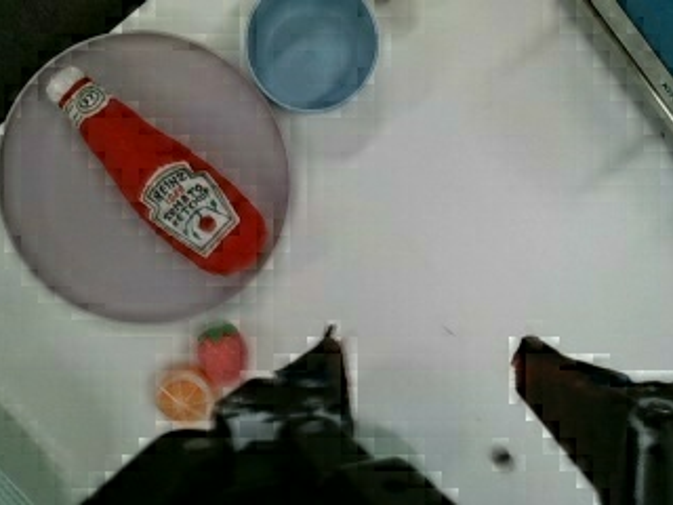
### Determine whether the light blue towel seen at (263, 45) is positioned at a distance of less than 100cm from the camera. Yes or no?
There isn't a light blue towel in this view.

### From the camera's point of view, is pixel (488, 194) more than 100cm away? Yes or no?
no

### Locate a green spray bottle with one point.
I can't spot any green spray bottle.

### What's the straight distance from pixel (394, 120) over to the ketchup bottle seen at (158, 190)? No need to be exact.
around 22cm

